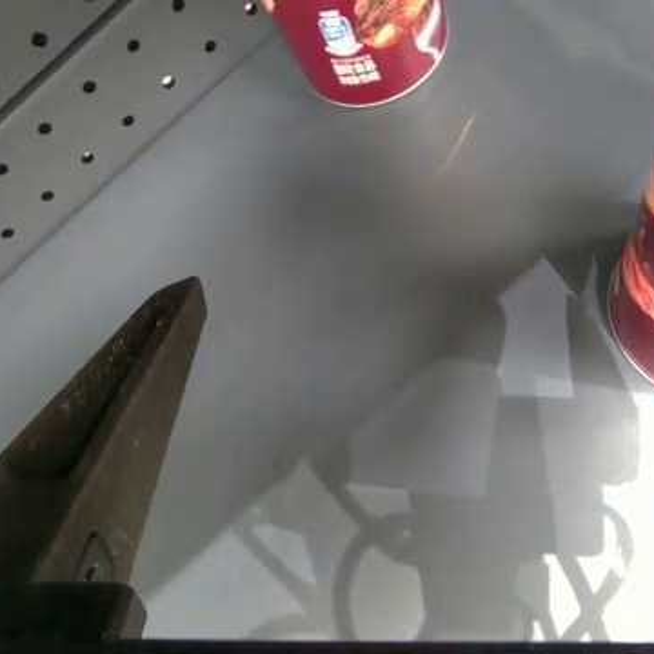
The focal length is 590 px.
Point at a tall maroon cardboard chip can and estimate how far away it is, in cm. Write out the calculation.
Pixel: (366, 44)
Edge pixels: (293, 53), (444, 53)
Size in pixels = 444 - 293 = 151 px
Physical size ~ 6.1 cm
Depth = focal length * physical size / size in pixels = 590 * 6.1 / 151 = 23.8 cm
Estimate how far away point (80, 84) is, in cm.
23.3
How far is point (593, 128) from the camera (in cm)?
21.6
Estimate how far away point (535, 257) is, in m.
0.211
